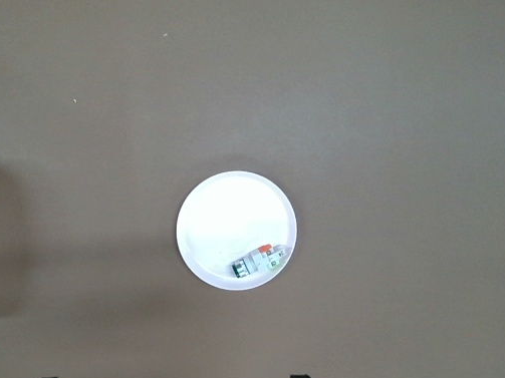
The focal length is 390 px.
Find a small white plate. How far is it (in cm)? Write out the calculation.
Pixel: (235, 213)
Opposite edges: (177, 231), (296, 231)
Size in the image = 296 - 177 = 119 px
Real size: about 18.7 cm
Distance = focal length * real size / size in the image = 390 * 18.7 / 119 = 61.3 cm
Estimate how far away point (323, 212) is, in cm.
61.2
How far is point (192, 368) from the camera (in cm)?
65.9
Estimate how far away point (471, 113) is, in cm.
58.3
